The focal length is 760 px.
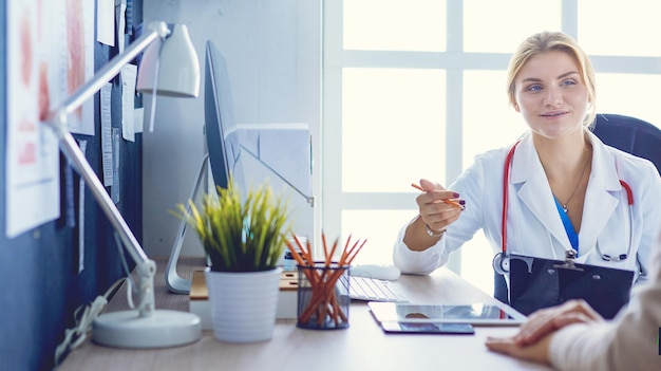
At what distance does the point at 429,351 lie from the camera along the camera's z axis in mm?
980

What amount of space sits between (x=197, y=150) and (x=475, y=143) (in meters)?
0.93

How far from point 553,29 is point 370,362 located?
196 centimetres

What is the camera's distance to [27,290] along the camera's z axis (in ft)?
2.97

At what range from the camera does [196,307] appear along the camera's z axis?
110 centimetres

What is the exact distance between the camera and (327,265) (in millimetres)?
1121

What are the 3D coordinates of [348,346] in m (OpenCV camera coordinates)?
(0.02, 0.21, 1.02)

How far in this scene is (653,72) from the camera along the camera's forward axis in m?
2.63

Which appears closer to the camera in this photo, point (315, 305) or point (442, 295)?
point (315, 305)

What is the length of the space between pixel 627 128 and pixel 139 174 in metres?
1.39

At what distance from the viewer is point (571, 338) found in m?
0.86

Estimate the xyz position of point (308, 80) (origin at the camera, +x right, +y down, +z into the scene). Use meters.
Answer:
(-0.07, -0.32, 2.35)

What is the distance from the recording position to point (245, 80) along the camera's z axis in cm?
233

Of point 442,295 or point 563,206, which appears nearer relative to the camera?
point 442,295

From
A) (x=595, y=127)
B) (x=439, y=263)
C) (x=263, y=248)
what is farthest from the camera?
(x=595, y=127)

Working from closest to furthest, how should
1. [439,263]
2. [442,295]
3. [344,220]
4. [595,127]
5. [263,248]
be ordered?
[263,248], [442,295], [439,263], [595,127], [344,220]

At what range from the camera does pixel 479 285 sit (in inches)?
104

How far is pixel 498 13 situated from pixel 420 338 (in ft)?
5.87

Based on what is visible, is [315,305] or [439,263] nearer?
[315,305]

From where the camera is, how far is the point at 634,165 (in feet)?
6.64

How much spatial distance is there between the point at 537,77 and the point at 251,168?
82 cm

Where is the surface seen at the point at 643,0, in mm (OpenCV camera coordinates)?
(1095, -646, 2666)

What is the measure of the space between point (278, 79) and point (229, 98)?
0.51 m
